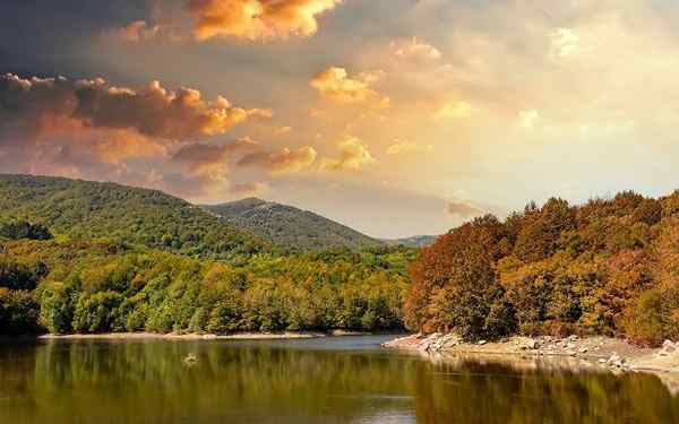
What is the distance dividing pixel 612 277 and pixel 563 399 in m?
35.5

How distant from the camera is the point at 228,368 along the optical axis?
69000mm

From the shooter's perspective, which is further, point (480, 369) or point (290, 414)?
point (480, 369)

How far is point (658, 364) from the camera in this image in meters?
61.0

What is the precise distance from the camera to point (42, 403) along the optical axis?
4584 centimetres

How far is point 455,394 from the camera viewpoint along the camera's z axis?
48031mm

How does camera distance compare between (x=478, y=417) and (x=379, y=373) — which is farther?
(x=379, y=373)

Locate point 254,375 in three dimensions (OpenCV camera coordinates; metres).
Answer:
(-7.27, 13.97, 62.03)

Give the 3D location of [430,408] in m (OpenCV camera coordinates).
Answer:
(5.27, 11.40, 42.19)

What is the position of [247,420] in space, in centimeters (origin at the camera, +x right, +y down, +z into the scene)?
(-496, 1121, 3922)

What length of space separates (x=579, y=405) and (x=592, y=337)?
117 ft

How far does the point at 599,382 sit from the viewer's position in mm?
52188

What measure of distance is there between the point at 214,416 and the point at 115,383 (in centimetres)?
1971

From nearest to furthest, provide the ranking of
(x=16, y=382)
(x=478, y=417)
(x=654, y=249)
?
1. (x=478, y=417)
2. (x=16, y=382)
3. (x=654, y=249)

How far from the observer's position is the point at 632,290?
74.9 m

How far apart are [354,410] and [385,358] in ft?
111

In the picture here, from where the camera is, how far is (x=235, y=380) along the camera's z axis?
58750 mm

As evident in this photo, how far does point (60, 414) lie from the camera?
41.4m

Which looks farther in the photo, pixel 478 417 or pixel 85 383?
pixel 85 383

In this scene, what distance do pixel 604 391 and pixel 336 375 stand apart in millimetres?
21821

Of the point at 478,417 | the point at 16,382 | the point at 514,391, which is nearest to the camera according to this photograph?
the point at 478,417

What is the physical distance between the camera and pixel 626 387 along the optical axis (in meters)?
49.6

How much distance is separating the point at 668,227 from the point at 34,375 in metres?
62.2
